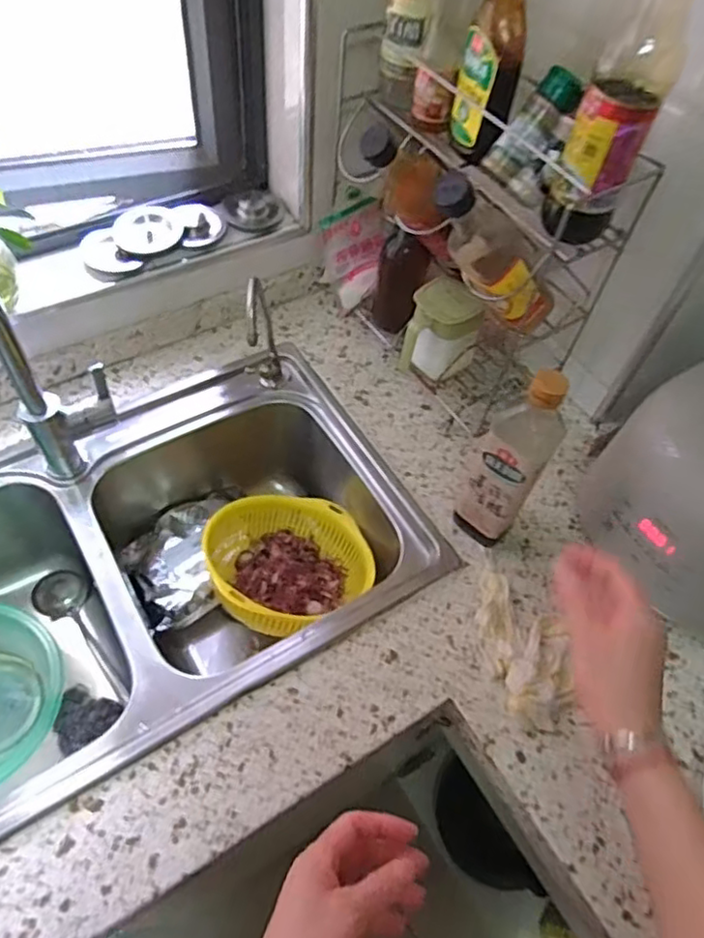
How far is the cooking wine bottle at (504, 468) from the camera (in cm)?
65.6
